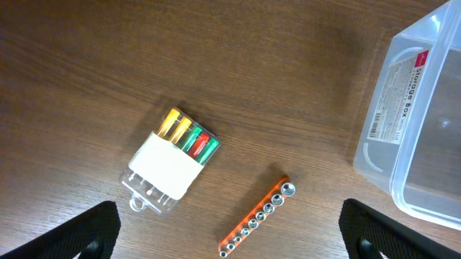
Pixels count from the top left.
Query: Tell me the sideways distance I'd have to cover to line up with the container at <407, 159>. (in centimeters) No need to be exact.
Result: 13 centimeters to the right
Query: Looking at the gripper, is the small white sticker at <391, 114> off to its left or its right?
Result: Right
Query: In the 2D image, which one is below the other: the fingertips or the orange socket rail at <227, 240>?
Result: The orange socket rail at <227, 240>
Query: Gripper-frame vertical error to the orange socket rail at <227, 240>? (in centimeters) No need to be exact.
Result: 17 centimeters down
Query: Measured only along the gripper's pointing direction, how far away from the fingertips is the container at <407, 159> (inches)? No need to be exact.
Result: About 3 inches
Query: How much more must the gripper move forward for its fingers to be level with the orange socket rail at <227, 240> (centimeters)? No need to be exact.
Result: About 12 centimeters
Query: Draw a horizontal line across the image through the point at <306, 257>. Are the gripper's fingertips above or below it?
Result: Above
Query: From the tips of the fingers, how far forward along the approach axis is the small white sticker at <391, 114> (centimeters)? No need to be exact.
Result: About 13 centimeters
